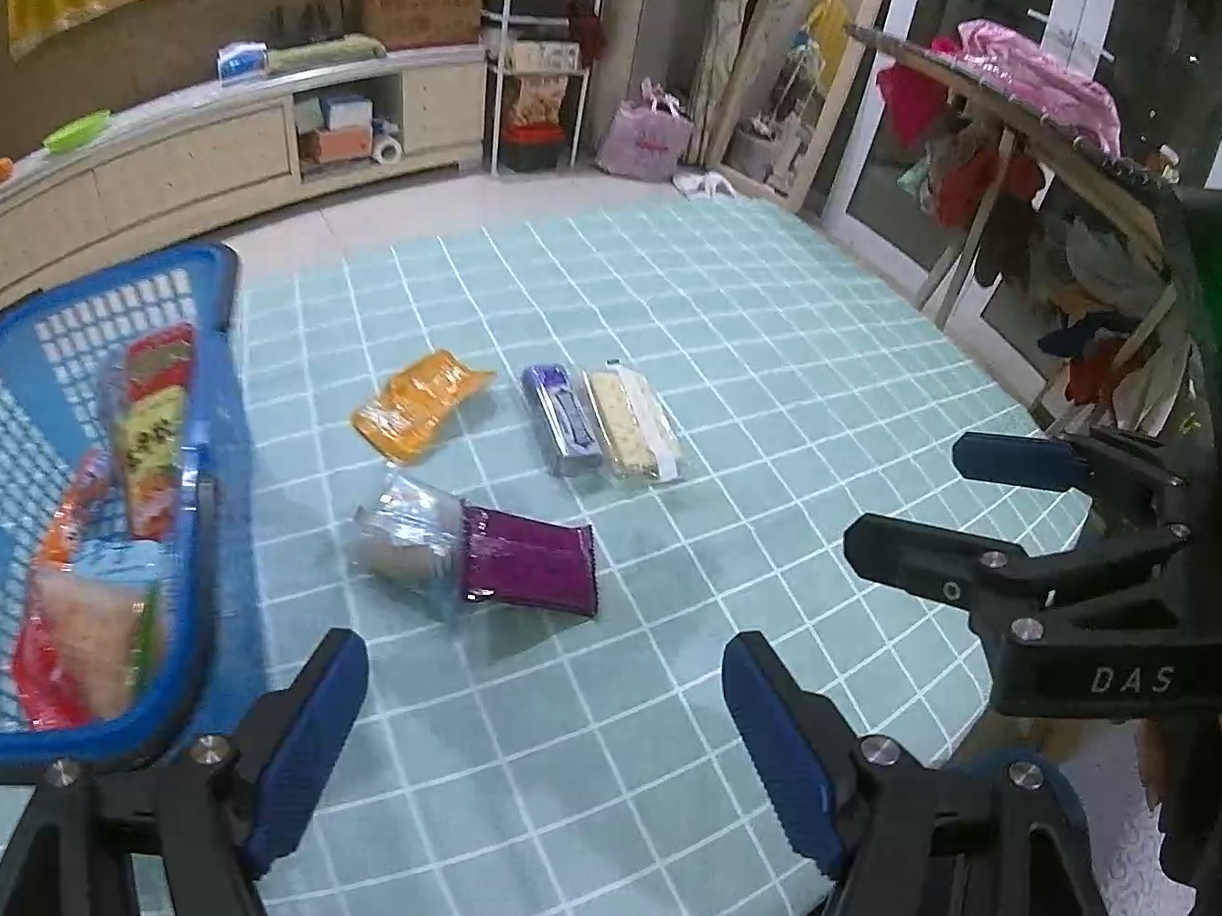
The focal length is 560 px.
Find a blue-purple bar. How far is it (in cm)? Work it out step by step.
Position in the image: (561, 420)
Endpoints: (533, 427), (588, 411)
Span in the image = √((588 - 533)² + (427 - 411)²) = 57 px
Real span ≈ 3.4 cm
Depth = focal length × real span / span in the image = 560 × 3.4 / 57 = 33.4 cm
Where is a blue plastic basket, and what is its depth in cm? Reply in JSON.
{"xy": [204, 383], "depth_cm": 17.9}
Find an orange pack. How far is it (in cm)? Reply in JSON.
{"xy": [419, 406], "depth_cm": 34.0}
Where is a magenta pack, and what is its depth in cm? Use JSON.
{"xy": [529, 562], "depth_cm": 26.8}
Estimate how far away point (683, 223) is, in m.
0.556
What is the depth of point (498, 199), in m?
1.455
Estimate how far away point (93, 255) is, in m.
1.043
